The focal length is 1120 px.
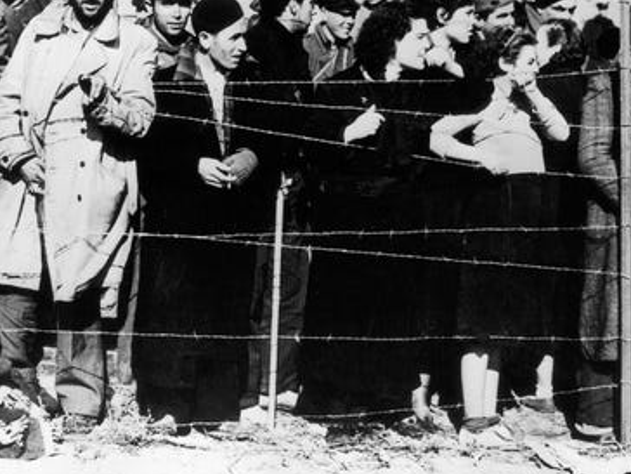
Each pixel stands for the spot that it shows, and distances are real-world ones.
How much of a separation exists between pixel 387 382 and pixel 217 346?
942 millimetres

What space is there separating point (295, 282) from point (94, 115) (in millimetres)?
1738

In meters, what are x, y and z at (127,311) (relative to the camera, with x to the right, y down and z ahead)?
(-0.93, 0.37, 5.52)

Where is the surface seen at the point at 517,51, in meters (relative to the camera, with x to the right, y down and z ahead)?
(1.03, -0.95, 5.76)

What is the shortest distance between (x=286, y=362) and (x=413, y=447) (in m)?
0.93

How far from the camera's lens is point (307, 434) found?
5845 millimetres

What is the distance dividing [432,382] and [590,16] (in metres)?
2.76

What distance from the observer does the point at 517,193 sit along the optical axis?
19.2 ft

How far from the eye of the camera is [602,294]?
6.00 metres

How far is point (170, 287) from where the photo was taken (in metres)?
5.51

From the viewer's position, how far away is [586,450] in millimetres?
6009

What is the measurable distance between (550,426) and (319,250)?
1712 mm

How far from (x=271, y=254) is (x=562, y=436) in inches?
75.0

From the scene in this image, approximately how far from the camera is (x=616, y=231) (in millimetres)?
5960

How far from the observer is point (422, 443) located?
230 inches

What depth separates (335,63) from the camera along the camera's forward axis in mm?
6746

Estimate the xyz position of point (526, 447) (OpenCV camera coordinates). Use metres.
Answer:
(1.10, 1.10, 5.95)

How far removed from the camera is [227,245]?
5590 mm

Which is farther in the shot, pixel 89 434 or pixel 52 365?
pixel 52 365
